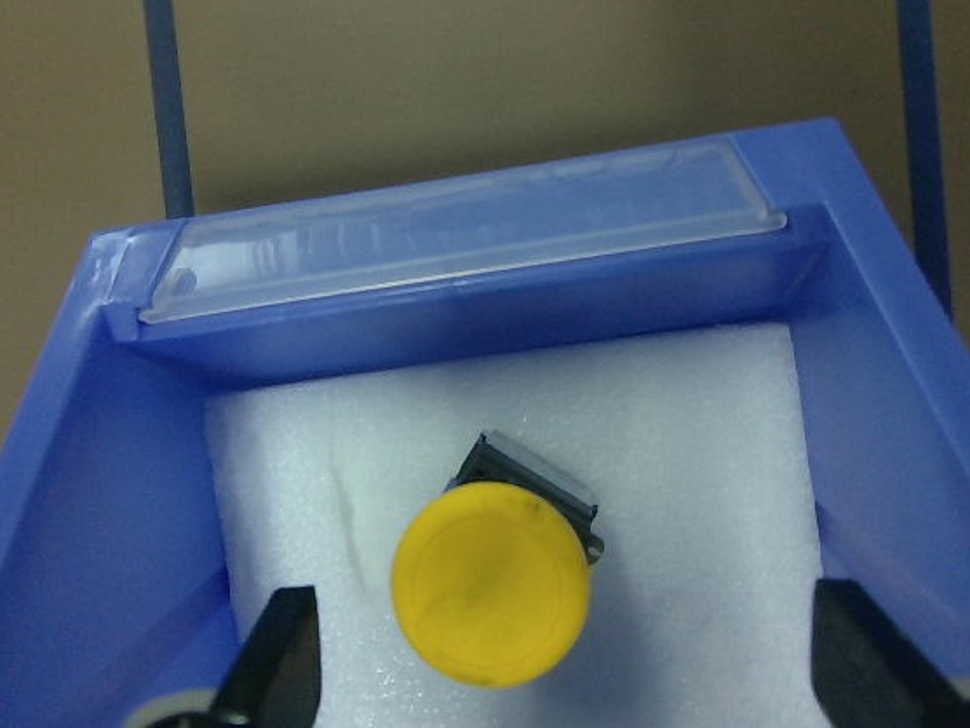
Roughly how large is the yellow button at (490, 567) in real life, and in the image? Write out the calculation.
Physical size ≈ 3.8 cm
Endpoints: (490, 483), (490, 685)
Size in pixels = 685 − 483 = 202 px
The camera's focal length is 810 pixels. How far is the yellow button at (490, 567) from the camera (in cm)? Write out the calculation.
Distance = focal length × physical size / size in pixels = 810 × 3.8 / 202 = 15.2 cm
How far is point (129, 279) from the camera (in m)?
0.206
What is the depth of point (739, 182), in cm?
19.5
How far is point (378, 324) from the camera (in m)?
0.207
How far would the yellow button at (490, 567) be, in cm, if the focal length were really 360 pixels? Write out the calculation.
Distance = focal length × physical size / size in pixels = 360 × 3.8 / 202 = 6.8 cm
